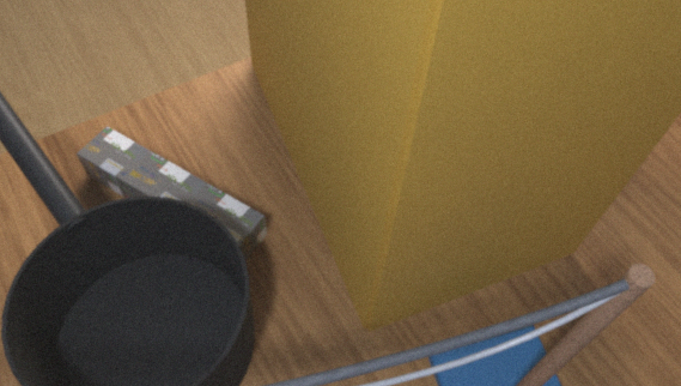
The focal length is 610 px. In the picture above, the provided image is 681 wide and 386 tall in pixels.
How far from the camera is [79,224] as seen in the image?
491 mm

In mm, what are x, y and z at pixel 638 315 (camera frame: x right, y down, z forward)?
(276, 114, 562)

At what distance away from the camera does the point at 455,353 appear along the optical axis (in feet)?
1.71

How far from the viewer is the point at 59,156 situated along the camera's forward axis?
0.63 meters

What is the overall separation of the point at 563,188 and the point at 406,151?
0.18 m

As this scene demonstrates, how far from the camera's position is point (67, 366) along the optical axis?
1.697 feet

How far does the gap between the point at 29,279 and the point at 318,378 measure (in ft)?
0.96

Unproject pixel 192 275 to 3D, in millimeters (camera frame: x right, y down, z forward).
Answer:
(-133, 73, 564)

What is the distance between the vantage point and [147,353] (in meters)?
0.53

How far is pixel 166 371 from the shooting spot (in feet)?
1.70

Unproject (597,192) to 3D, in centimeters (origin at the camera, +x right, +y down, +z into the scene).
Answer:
(20.5, -0.1, 48.1)

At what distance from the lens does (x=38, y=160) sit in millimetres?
503

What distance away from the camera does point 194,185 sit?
1.891 feet

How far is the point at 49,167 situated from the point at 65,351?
0.500 feet

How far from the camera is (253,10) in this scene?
23.79 inches
